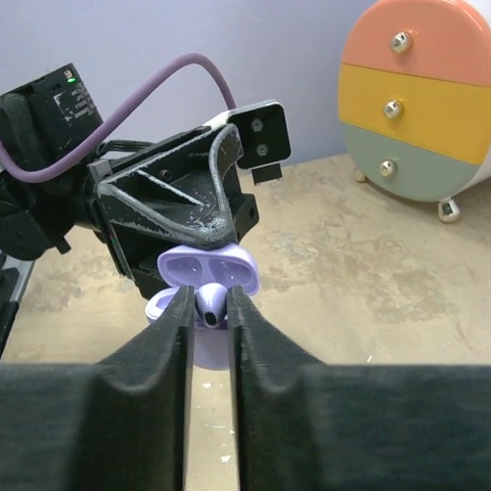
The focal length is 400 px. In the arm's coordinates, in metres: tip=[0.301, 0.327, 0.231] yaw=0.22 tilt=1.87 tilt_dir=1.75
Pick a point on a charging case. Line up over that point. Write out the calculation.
Charging case: pixel (229, 266)
Spot straight below the gripper: (212, 297)
Error right in the image ≈ 0.007 m
Error up in the image ≈ 0.014 m
Image right, in the arm's axes = (cos(yaw), sin(yaw)) = (cos(0.22), sin(0.22)) = (0.976, 0.218)
Image up, in the arm's axes = (-sin(yaw), cos(yaw)) = (-0.218, 0.976)
Move = error right × image right + error up × image up = 0.007 × (0.976, 0.218) + 0.014 × (-0.218, 0.976) = (0.004, 0.015) m
Target = tip + move = (0.301, 0.327) + (0.004, 0.015) = (0.305, 0.342) m
Distance to move = √(0.004² + 0.015²) = 0.016 m
Lined up to begin with (within 0.02 m)? 0.016 < 0.02, so yes
